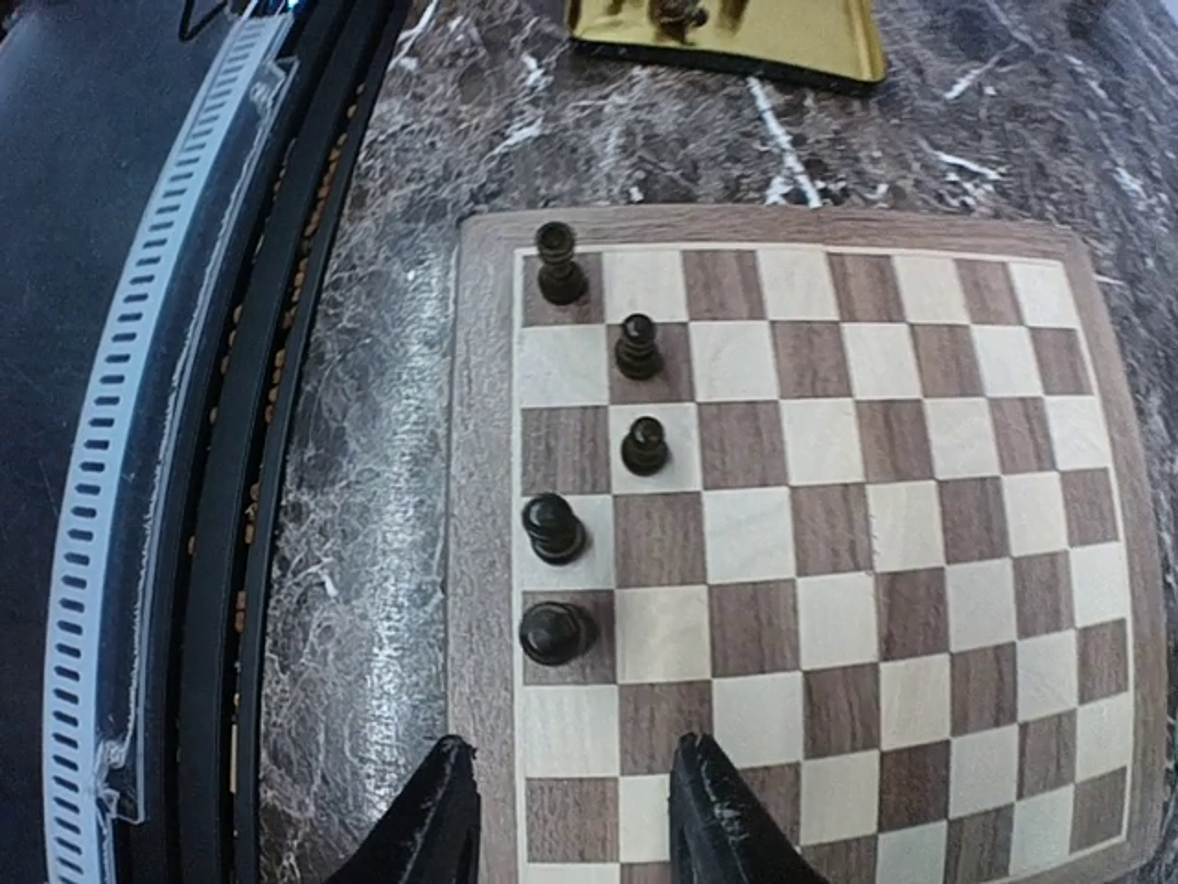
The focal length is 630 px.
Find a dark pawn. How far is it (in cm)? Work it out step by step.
Position in the image: (554, 529)
Edges: (531, 540), (577, 517)
Size in the image = √((577 − 531)² + (540 − 517)²) = 51 px
True size ≈ 1.3 cm
Depth = focal length × true size / size in the image = 630 × 1.3 / 51 = 16.1 cm
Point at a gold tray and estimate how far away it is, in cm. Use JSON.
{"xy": [819, 45], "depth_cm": 29.1}
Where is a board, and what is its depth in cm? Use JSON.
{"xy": [880, 579], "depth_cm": 19.2}
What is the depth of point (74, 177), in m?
0.291
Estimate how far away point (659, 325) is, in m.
0.220
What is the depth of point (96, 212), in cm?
28.0
